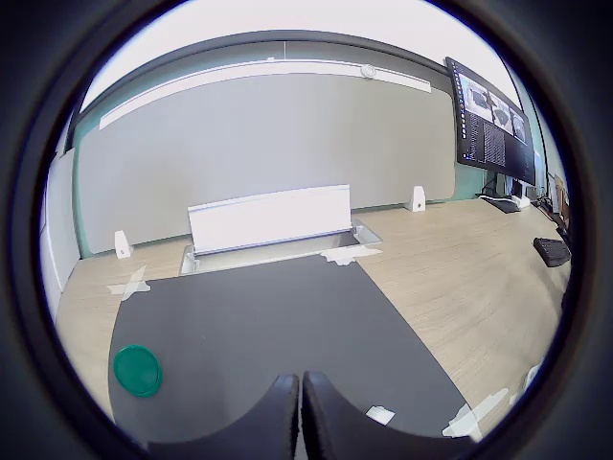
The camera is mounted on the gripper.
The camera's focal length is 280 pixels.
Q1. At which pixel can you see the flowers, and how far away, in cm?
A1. flowers not visible

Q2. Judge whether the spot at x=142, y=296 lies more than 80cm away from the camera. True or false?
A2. false

